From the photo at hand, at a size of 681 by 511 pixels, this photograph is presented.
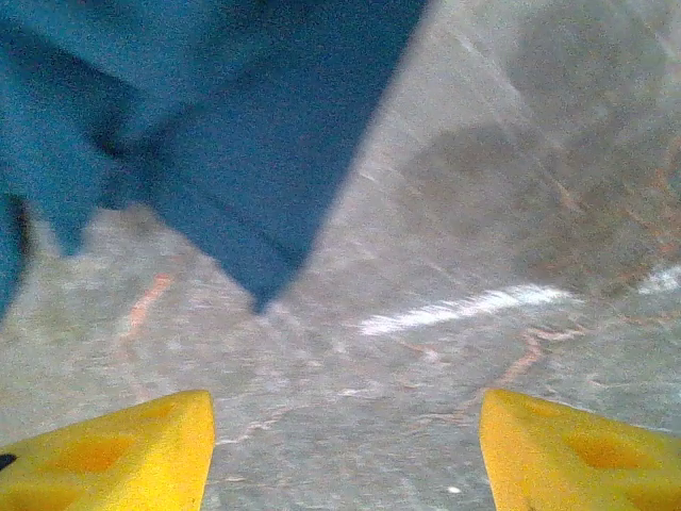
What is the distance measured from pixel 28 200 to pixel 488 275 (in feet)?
0.761

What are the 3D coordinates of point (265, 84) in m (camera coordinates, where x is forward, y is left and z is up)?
(0.122, 0.023, 0.049)

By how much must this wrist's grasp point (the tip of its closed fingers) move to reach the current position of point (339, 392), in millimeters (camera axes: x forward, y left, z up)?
(76, 2, -22)

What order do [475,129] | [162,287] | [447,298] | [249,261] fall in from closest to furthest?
[475,129] < [447,298] < [249,261] < [162,287]

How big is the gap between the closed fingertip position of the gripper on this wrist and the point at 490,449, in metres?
0.032

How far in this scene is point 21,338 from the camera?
29.4cm

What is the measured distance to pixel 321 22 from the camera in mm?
109

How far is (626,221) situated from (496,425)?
5.9 centimetres

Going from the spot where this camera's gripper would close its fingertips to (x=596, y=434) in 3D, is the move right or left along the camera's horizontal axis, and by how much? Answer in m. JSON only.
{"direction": "right", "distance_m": 0.043}

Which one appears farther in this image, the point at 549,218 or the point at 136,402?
the point at 136,402

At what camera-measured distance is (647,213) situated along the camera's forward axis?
0.320ft

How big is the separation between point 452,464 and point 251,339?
9.5 centimetres

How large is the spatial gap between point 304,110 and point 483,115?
0.165 feet

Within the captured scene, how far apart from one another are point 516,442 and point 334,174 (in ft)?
0.285

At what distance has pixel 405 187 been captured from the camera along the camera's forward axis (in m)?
0.122

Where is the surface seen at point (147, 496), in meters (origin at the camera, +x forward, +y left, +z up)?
(0.065, 0.031, -0.038)

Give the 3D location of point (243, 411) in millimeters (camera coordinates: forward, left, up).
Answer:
(206, 51, -79)

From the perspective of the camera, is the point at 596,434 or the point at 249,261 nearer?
the point at 596,434

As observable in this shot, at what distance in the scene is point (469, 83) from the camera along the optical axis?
10.3 centimetres

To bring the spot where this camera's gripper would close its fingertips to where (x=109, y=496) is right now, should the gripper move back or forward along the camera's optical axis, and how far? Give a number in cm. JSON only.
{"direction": "back", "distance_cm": 3.8}

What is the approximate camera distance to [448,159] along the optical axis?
0.371 feet

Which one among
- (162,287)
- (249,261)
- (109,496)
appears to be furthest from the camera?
(162,287)

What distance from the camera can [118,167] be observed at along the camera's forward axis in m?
0.142

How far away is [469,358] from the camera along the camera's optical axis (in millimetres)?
136

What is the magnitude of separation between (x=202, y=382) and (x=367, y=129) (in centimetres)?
15.9

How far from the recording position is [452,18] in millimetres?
99

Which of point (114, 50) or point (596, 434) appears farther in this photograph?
point (114, 50)
